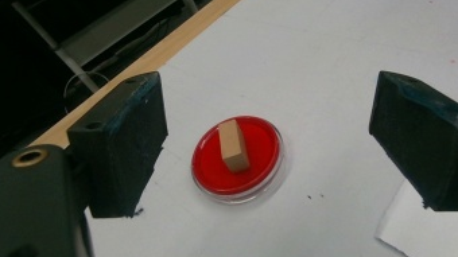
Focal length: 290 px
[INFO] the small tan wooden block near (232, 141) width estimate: 1.7 centimeters
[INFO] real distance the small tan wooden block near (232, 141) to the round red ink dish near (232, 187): 3.4 centimeters
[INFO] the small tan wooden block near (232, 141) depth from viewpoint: 22.1 centimeters
